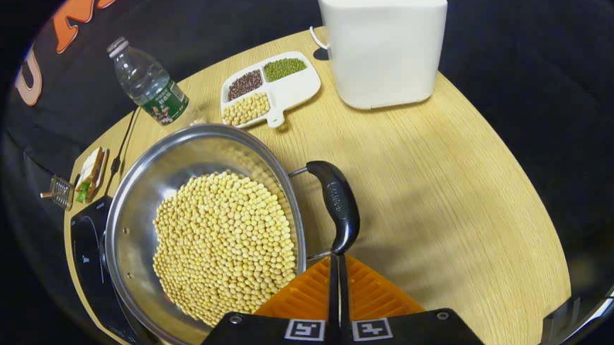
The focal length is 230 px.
Q: Pixel (x=218, y=291) — depth? Use millimetres. Leave out the unit.
A: 190
Q: distance camera the steel pot at (x=142, y=211)
Use millimetres. Leave out the unit.
A: 239
Q: Check which of pixel (x=293, y=10) and the wooden table at (x=475, y=197) is farther from the camera.
A: pixel (x=293, y=10)
Q: How far from the camera would you say the white toaster at (x=382, y=38) is? Use millimetres. Leave out the unit.
A: 158
Q: Measure the straight-line distance from pixel (x=481, y=43) to the white toaster at (x=382, y=38). Use millimetres. Leave out the unit.
A: 543
Q: Is pixel (x=461, y=41) nearer than 900 mm to the camera or not? Write 1 for yes and 0 for no.
A: 1
